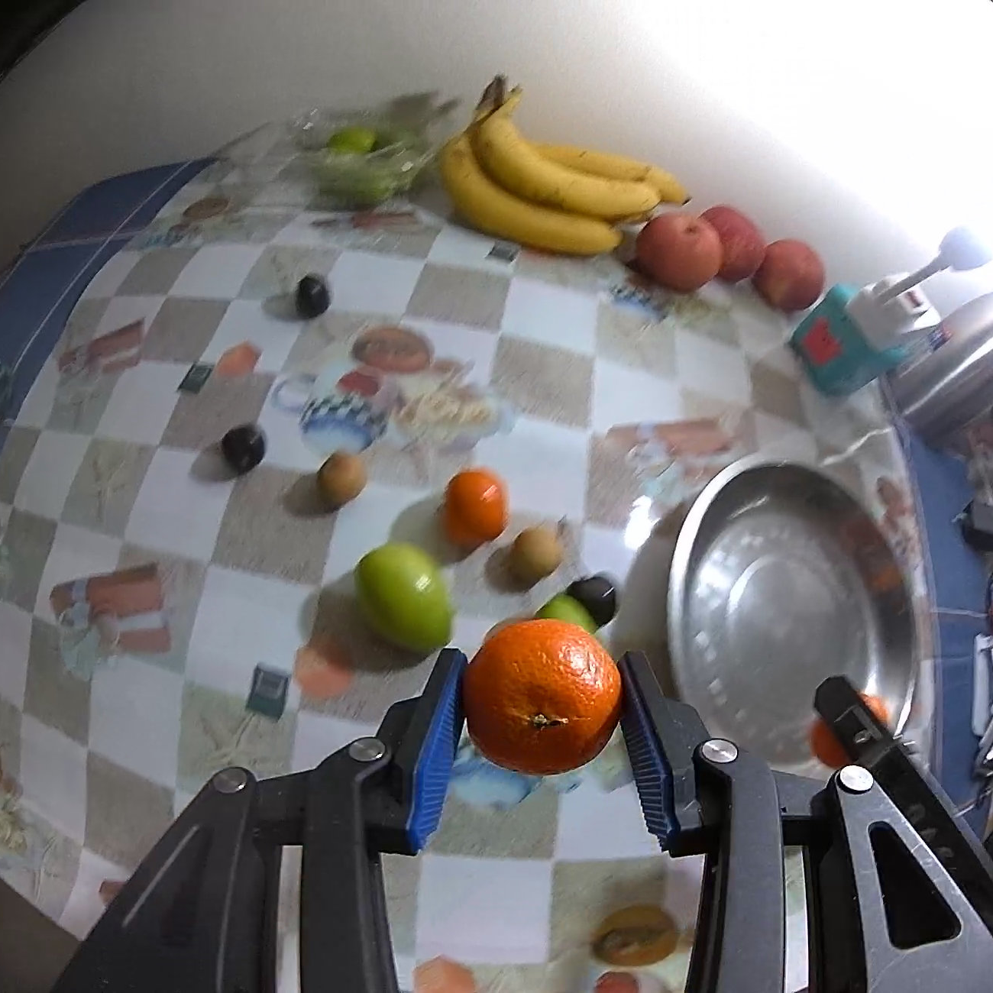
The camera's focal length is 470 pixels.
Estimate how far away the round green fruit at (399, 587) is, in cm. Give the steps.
True size ≈ 5.1 cm
Edges: (383, 546), (425, 652)
Size in pixels = √((425 - 383)² + (652 - 546)²) = 114 px
Depth = focal length × true size / size in pixels = 470 × 5.1 / 114 = 21.0 cm
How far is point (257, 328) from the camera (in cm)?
25.3
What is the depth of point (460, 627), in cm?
22.8
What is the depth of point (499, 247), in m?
0.323
